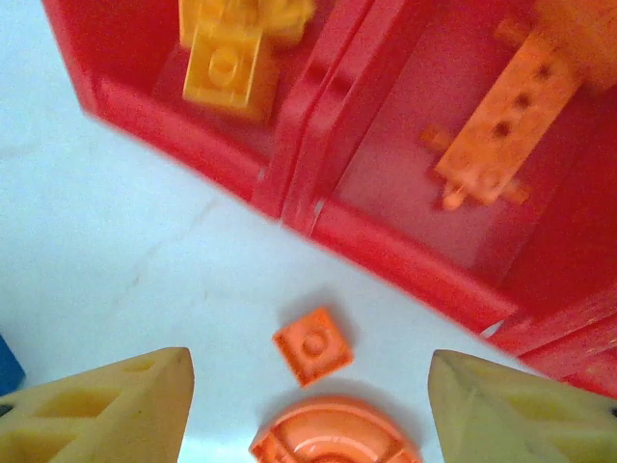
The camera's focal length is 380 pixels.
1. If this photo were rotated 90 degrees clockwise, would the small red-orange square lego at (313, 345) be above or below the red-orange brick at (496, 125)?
above
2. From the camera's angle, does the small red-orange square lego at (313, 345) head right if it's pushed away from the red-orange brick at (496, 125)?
no
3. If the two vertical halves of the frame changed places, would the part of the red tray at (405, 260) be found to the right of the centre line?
no
